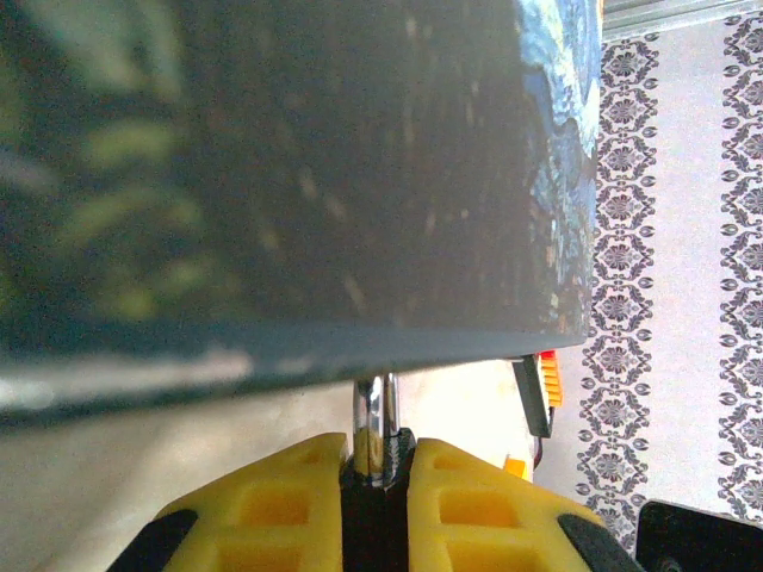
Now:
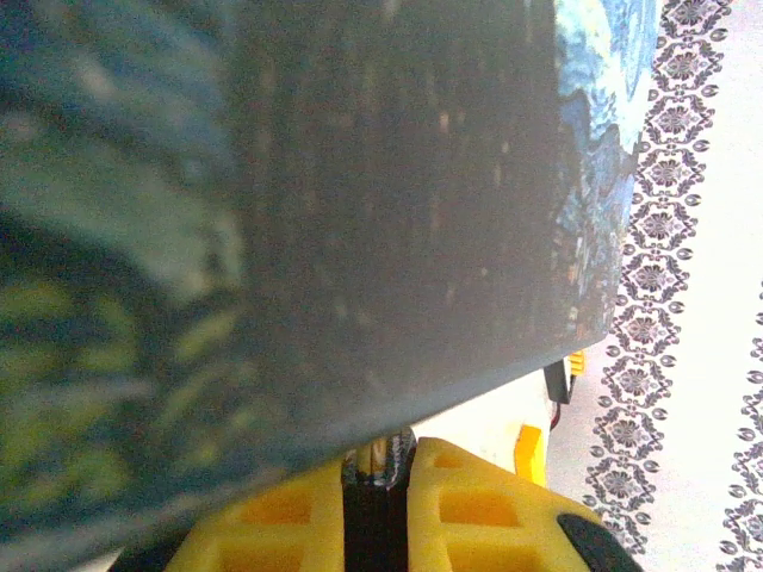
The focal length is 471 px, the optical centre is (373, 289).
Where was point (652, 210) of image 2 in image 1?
[611, 243]
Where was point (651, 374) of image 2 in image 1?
[628, 404]
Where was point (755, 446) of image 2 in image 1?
[737, 470]
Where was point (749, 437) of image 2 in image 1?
[730, 462]
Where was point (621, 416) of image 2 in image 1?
[603, 449]
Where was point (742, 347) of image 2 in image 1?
[711, 369]
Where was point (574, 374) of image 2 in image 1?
[552, 406]
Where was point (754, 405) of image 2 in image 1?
[730, 428]
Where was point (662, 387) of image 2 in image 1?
[640, 417]
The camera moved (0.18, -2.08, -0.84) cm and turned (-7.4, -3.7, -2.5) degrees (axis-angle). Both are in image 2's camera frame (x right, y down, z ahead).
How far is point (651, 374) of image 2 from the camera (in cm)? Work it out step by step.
In image 1: (628, 404)
Lens distortion: small
With the camera's turn undone = (628, 404) rotated by (7.4, 3.7, 2.5) degrees = (658, 356)
Shift in y = 356 - 374 = -18 px
Pixels from centre = 356 - 289 = 67 px
Depth = (focal length × move down - pixels from centre × move ahead) / shift = (471 × (-2.08) - 67 × (-0.84)) / (-18) = (-979.68 - (-56.28)) / (-18) = -923.4 / (-18) = 51.3 cm
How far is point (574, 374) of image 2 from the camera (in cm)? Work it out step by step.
In image 1: (552, 406)
Lens distortion: small
With the camera's turn undone = (552, 406) rotated by (7.4, 3.7, 2.5) degrees = (579, 354)
Shift in y = 354 - 374 = -20 px
Pixels from centre = 354 - 289 = 65 px
Depth = (focal length × move down - pixels from centre × move ahead) / shift = (471 × (-2.08) - 65 × (-0.84)) / (-20) = (-979.68 - (-54.6)) / (-20) = -925.08 / (-20) = 46.3 cm
